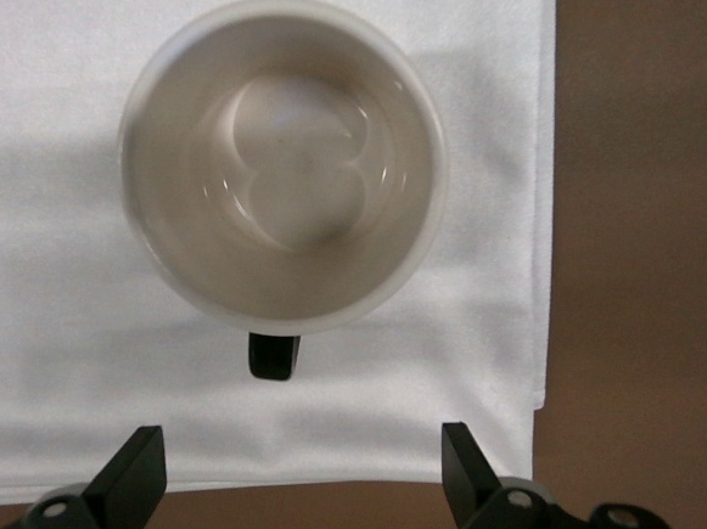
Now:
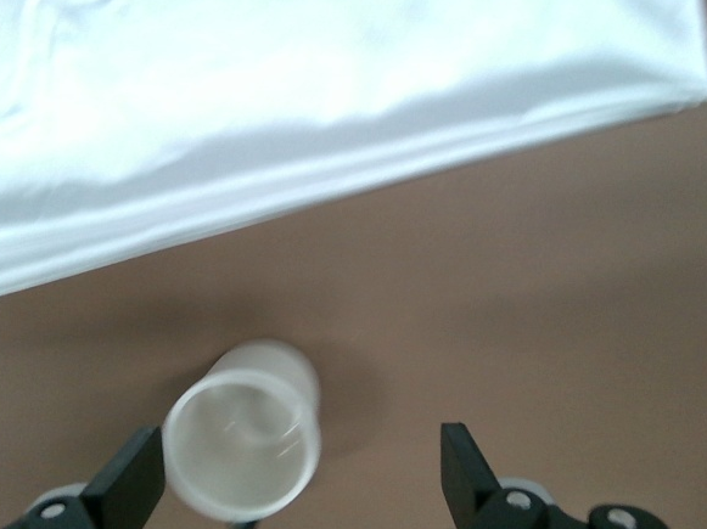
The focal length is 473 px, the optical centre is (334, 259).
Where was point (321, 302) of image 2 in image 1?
out of view
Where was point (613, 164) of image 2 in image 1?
[400, 520]
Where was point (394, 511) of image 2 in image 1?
out of view
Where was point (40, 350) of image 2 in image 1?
out of view
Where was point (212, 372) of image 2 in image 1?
out of view
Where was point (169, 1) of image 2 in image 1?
out of view
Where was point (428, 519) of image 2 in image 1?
out of view
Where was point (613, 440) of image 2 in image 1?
out of view
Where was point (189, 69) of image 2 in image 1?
out of view
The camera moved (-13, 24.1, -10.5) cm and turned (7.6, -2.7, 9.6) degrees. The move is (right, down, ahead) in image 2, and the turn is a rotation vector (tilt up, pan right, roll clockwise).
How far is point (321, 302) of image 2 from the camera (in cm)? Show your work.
Same point in image 1: out of view, so can't triangulate
Estimated depth ≈ 36.0 cm
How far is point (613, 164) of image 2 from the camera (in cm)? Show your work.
Same point in image 1: (400, 520)
Lens distortion: small
With the camera's turn undone = (400, 520) rotated by (-7.6, 2.7, -9.6) degrees = (482, 593)
Disparity in y = 593 − 164 = 429 px
Pixels from centre = 593 − 259 = 334 px
Depth = (focal length × move down − pixels from centre × move ahead) / disparity = (473 × 24.1 − 334 × (-10.5)) / 429 = (11399.3 − (-3507)) / 429 = 14906.3 / 429 = 34.7 cm
